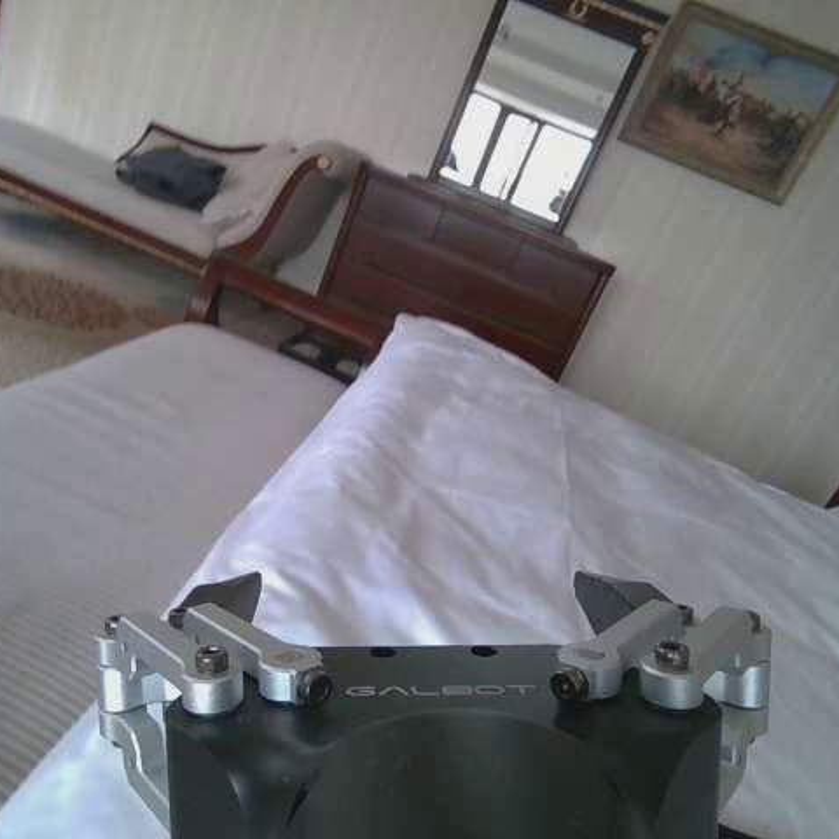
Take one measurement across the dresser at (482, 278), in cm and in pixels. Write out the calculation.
True size ≈ 113.0 cm
Edge pixels: (340, 231), (589, 314)
Size in the image = √((589 − 340)² + (314 − 231)²) = 262 px
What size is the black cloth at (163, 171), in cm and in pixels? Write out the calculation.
True size ≈ 41.9 cm
Edge pixels: (126, 157), (218, 192)
Size in the image = √((218 − 126)² + (192 − 157)²) = 98 px
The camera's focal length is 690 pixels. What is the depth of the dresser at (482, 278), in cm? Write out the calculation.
Depth = focal length × true size / size in the image = 690 × 113.0 / 262 = 297.6 cm
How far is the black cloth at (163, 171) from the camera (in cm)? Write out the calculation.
Depth = focal length × true size / size in the image = 690 × 41.9 / 98 = 295.0 cm
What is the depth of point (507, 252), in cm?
292.4
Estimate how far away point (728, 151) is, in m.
3.06
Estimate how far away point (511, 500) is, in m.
0.86
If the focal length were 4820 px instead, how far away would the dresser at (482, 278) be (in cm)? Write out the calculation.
Depth = focal length × true size / size in the image = 4820 × 113.0 / 262 = 2078.9 cm
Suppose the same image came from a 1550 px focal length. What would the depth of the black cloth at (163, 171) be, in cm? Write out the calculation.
Depth = focal length × true size / size in the image = 1550 × 41.9 / 98 = 662.7 cm
